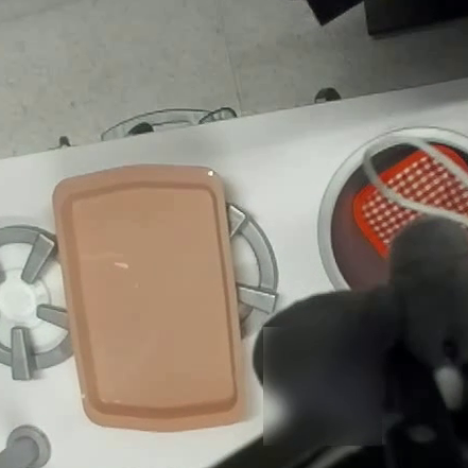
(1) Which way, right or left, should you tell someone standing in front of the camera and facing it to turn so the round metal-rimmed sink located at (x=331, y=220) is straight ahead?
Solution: left
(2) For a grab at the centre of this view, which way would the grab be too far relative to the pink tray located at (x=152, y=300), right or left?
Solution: right
